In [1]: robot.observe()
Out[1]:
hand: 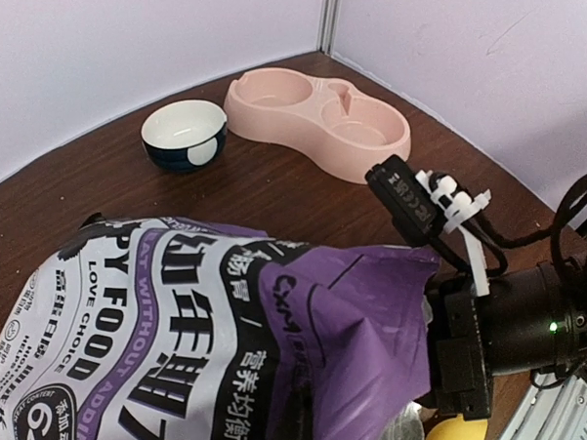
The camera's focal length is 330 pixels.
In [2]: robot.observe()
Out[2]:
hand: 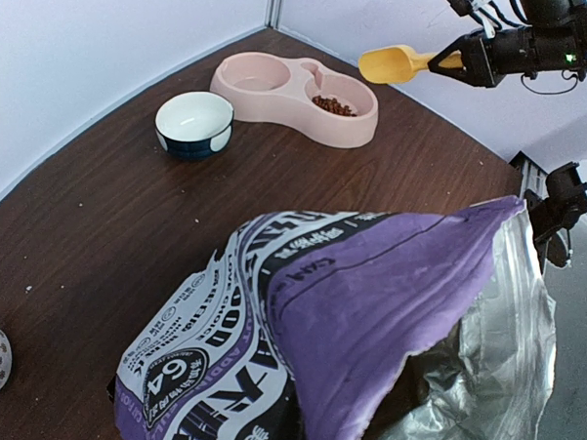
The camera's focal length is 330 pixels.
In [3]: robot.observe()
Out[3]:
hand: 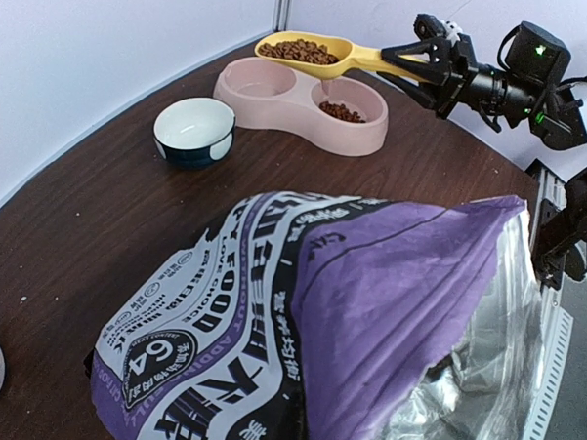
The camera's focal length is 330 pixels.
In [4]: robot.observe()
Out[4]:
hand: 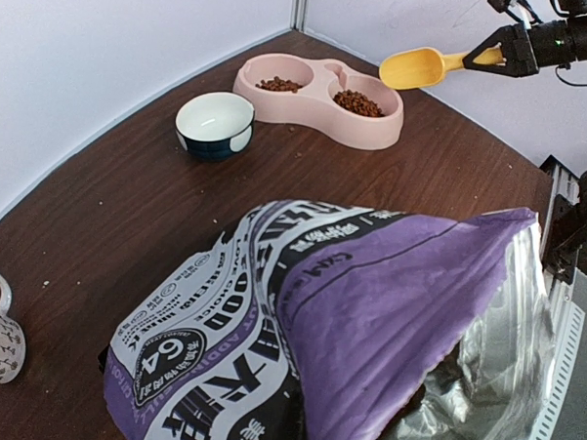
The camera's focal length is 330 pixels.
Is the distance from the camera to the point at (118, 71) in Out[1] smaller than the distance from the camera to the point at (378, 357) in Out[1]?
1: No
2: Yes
1: No
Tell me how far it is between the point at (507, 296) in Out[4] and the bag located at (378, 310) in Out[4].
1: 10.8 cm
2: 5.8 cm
1: 10.8 cm
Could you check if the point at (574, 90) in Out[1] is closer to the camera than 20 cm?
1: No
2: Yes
1: No
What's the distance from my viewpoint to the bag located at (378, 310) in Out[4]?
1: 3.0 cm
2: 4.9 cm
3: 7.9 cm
3: 7.9 cm
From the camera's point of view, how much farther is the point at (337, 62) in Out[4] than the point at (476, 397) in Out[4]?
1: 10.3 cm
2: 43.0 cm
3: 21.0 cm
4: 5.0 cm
2: 43.0 cm
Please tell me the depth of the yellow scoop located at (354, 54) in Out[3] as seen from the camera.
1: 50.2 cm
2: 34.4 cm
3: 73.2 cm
2: 34.4 cm
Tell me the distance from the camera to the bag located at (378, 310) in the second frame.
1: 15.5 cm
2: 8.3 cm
2: 8.3 cm
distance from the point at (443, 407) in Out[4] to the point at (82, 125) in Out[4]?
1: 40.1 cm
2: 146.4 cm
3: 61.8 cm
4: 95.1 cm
3: 61.8 cm
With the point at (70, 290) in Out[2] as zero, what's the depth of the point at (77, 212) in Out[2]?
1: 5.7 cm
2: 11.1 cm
1: 5.7 cm
